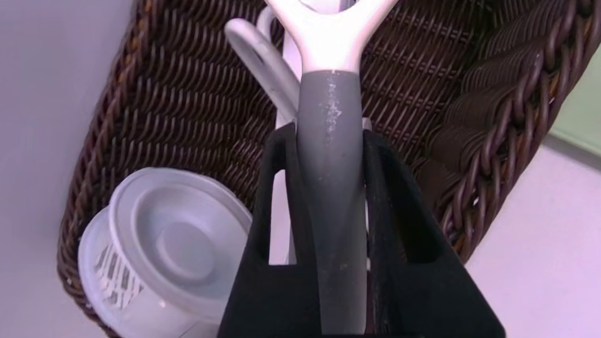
The camera sees the round white plastic tub located at <164, 259> at a depth of 20.8 centimetres.
The depth of the spot at pixel <508, 64> is 17.4 centimetres.
Relative to the camera, the white Y-shaped peeler located at <330, 189> sits at a depth of 11.7 centimetres.
The camera sees the spot at pixel <336, 316> at a depth of 11.9 centimetres.
From the viewpoint of this photo, the spot at pixel <258, 116> is 29.1 centimetres away.
